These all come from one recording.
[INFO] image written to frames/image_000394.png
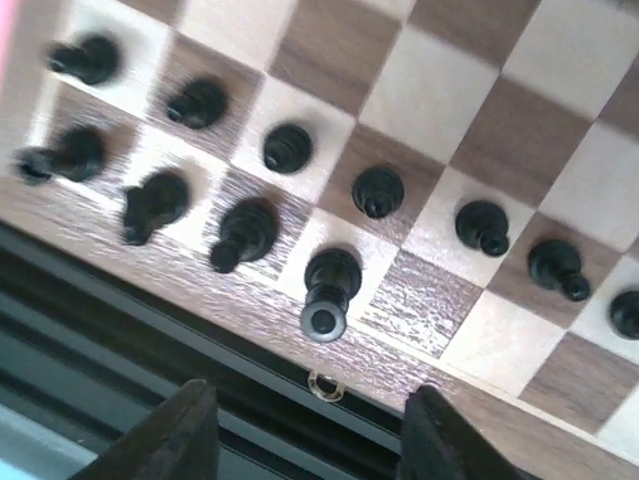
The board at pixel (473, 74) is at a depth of 142 mm.
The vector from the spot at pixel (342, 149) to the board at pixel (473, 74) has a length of 43 mm.
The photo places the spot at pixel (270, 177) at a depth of 158 mm.
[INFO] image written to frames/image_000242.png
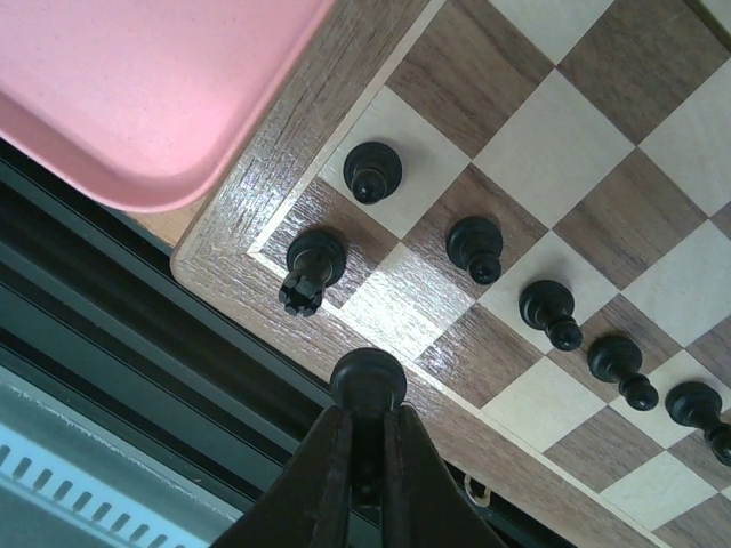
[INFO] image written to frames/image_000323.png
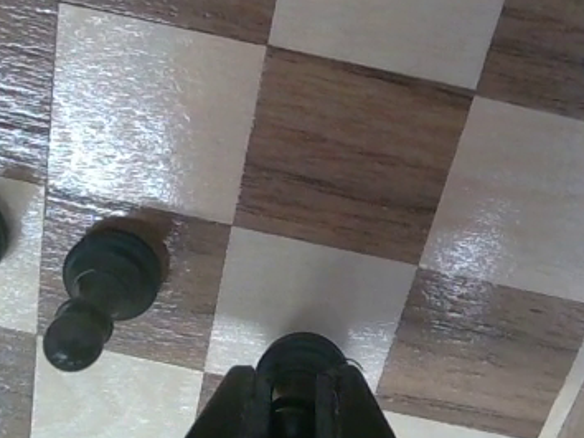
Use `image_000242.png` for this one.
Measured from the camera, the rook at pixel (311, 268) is 120 mm away.
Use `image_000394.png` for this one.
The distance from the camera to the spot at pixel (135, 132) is 158 mm.
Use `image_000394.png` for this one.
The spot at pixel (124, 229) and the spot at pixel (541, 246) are 124 mm apart.
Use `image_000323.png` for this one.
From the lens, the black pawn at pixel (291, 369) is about 99 mm away.
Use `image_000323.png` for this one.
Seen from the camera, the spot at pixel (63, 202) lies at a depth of 104 mm.
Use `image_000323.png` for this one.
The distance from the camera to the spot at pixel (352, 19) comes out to 89 mm.
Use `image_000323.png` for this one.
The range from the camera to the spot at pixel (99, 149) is 100 mm.
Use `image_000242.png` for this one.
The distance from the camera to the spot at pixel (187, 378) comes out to 191 mm.
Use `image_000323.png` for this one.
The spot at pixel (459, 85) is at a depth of 92 mm.
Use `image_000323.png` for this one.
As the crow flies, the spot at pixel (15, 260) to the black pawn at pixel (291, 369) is 51 mm.
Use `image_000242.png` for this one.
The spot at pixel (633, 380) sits 125 mm from the camera.
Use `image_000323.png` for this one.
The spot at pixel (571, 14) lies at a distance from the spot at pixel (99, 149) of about 72 mm.
